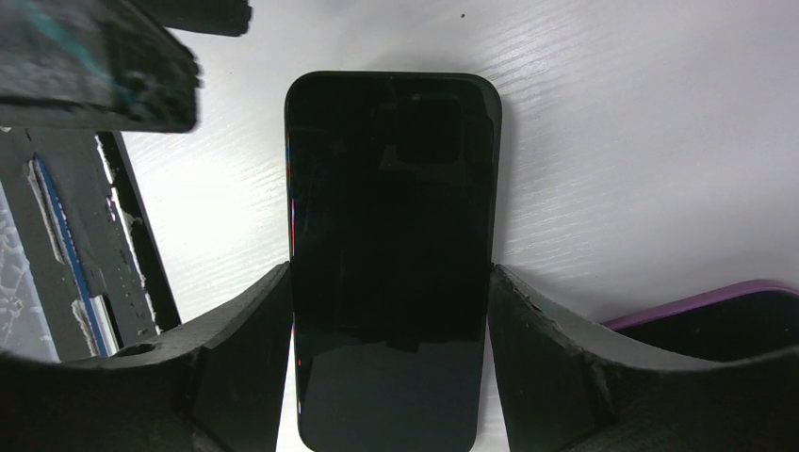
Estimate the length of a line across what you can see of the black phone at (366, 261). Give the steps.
Real size ~ 7.0 cm
Edge pixels: (290, 261), (490, 261)
Size in pixels = 490 - 290 = 200 px
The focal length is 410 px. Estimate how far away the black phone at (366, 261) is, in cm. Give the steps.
Depth = focal length * real size / size in pixels = 410 * 7.0 / 200 = 14.3 cm
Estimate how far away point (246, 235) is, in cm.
20.2
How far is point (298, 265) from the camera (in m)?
0.145
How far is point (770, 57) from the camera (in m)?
0.112
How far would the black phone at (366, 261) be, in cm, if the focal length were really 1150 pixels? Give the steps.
Depth = focal length * real size / size in pixels = 1150 * 7.0 / 200 = 40.2 cm
